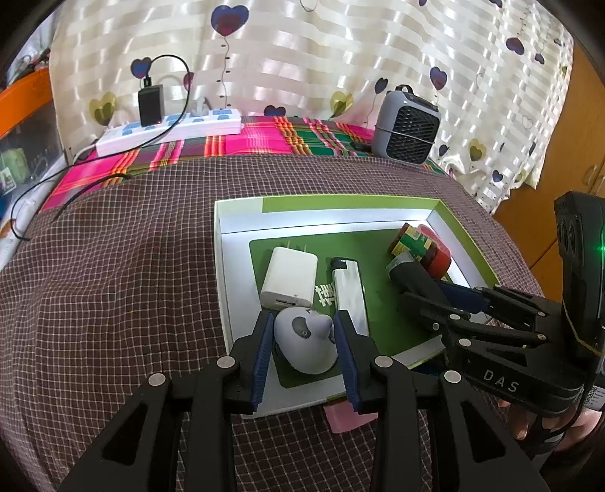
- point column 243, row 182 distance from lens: 241 millimeters.
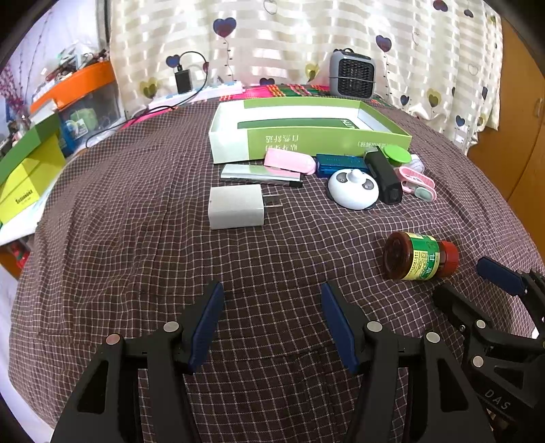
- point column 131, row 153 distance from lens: 255 millimeters.
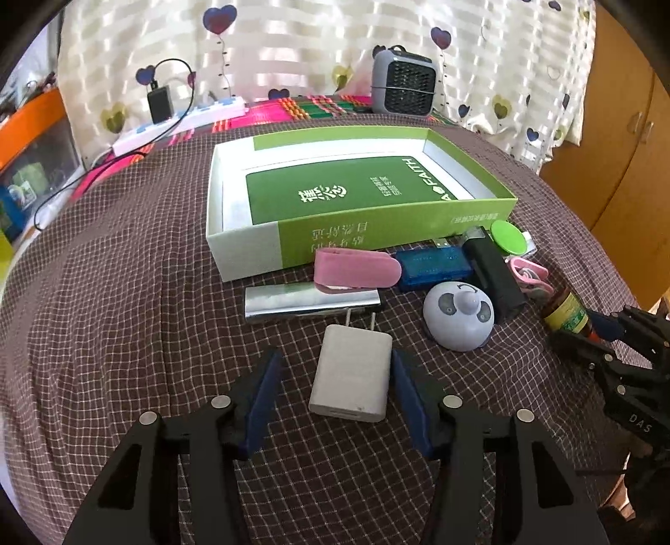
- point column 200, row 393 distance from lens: 107 millimeters.
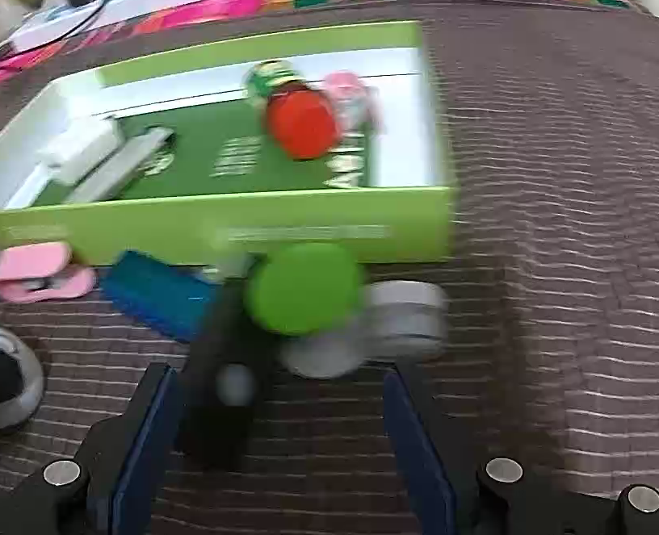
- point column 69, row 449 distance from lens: 145 millimeters.
